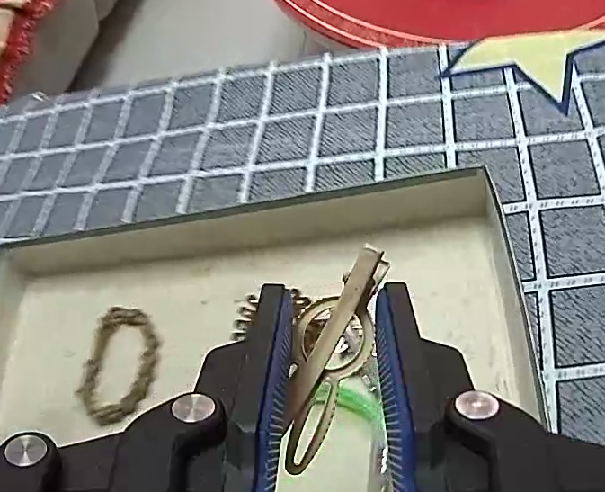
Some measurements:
please estimate depth for pixel (216, 444)
8.0 cm

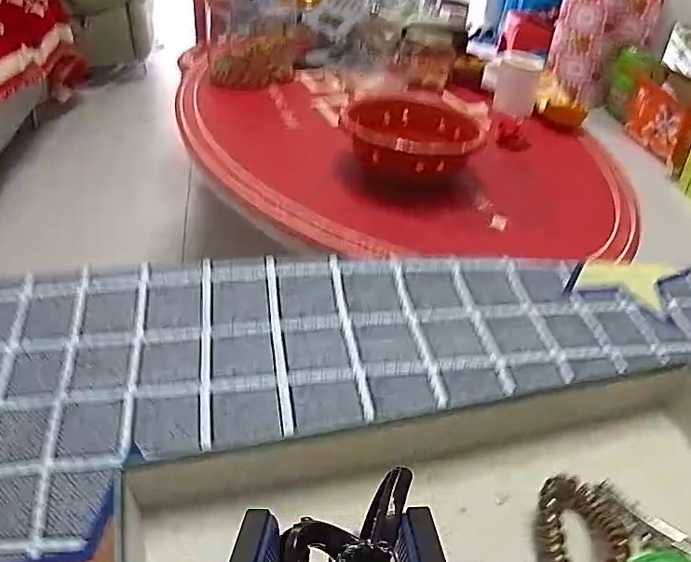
please estimate depth for pixel (38, 202)
145.9 cm

